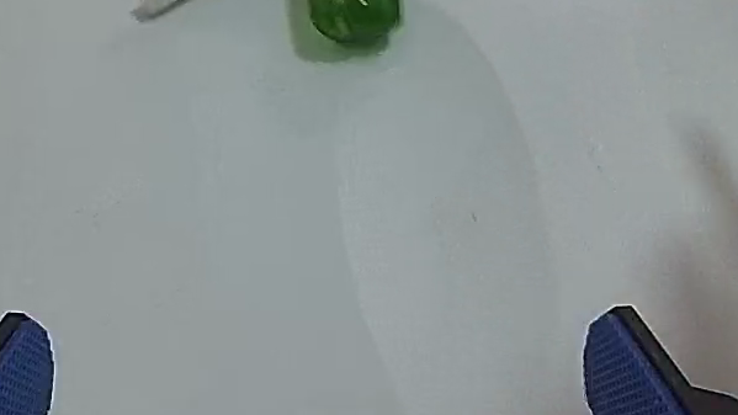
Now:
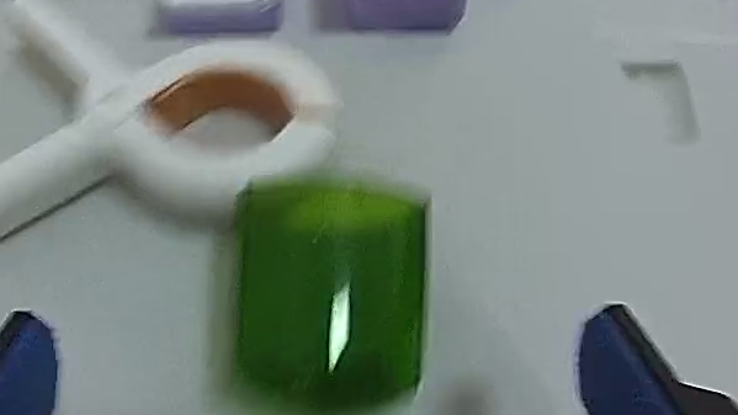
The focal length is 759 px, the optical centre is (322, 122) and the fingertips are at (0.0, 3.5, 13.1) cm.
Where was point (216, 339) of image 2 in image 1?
[298, 28]
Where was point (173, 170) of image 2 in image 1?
out of view
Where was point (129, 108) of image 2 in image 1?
out of view
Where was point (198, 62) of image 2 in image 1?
out of view
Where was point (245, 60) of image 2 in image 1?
out of view
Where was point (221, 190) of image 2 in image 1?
out of view
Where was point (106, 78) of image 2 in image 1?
out of view
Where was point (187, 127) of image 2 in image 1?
out of view
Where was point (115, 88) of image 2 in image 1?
out of view
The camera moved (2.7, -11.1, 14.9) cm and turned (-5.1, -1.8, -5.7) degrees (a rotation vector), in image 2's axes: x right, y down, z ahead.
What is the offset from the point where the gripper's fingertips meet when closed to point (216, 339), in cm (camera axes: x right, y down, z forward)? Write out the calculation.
In image 1: (298, 28)
Lens distortion: small
With the camera's turn undone = (298, 28) rotated by (5.1, 1.8, 5.7) degrees = (335, -42)
Shift in y = -42 - 339 = -381 px
Pixels from centre = -42 - 122 = -164 px
Depth = (focal length × move down - pixels from centre × move ahead) / shift = (759 × (-11.1) - (-164) × 14.9) / (-381) = (-8424.9 - (-2443.6)) / (-381) = -5981.3 / (-381) = 15.7 cm
Right of the camera ≈ -2.3 cm
Down from the camera ≈ 4.6 cm
Offset = (right, down, depth) - fingertips = (-2.3, 4.6, 15.7) - (0.0, 3.5, 13.1) = (-2.3, 1.1, 2.6) cm
Between the fingers? no
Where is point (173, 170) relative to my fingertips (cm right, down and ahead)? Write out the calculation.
In image 1: out of view, so can't triangulate
Depth by eye ≈ 16.0 cm
Right of the camera = (x - centre x) × depth / focal length = (173 - 322) × 16.0 / 759 = -3.1 cm
Down from the camera = (y - centre y) × depth / focal length = (170 - 122) × 16.0 / 759 = 1.0 cm
Offset = (right, down, depth) - fingertips = (-3.1, 1.0, 16.0) - (0.0, 3.5, 13.1) = (-3.1, -2.5, 2.9) cm
Between the fingers? no
